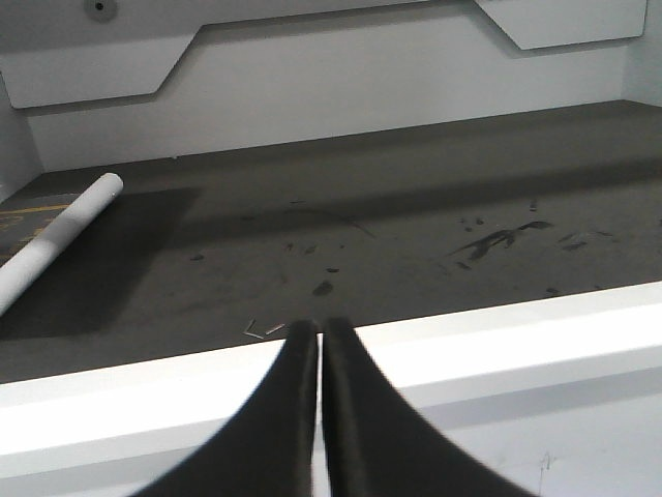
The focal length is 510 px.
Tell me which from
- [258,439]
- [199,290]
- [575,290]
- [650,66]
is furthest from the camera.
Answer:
[650,66]

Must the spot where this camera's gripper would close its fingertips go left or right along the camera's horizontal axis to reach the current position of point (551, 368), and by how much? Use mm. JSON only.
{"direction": "right", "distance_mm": 152}

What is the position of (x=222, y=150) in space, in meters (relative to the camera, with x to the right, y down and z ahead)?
(-0.201, -0.153, 1.043)

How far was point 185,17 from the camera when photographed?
92.2 cm

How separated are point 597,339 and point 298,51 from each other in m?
0.794

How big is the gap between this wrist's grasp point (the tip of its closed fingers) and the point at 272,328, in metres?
0.310

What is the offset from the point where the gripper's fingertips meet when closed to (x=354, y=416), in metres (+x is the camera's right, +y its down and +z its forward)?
(0.005, -0.001, -0.044)

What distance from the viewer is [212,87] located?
994 millimetres

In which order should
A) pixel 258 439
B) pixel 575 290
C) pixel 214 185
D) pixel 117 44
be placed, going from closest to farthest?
pixel 258 439, pixel 575 290, pixel 214 185, pixel 117 44

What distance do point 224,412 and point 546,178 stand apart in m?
0.551

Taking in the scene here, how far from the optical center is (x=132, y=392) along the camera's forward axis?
0.340 m

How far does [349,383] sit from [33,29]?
102.8 centimetres

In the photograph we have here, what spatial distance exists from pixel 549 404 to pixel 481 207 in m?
0.300

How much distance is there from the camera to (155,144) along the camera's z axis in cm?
102.8

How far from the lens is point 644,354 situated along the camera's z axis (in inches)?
13.65

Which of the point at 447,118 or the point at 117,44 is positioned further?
the point at 447,118

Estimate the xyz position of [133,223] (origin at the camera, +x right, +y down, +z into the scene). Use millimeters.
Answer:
(-254, -3, 693)

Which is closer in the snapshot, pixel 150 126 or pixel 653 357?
pixel 653 357

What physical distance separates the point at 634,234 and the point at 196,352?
1.435 ft

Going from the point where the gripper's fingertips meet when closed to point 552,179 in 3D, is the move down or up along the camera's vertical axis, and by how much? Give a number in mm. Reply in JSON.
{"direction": "up", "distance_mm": 91}

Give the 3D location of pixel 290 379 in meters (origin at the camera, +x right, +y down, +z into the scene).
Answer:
(-0.005, 0.027, 0.088)

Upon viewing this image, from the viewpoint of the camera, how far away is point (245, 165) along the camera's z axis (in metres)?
0.919

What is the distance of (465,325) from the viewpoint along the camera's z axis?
1.200 feet

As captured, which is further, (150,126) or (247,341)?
(150,126)

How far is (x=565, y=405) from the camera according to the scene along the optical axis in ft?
1.192

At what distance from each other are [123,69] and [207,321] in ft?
2.228

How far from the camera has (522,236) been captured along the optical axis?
534 mm
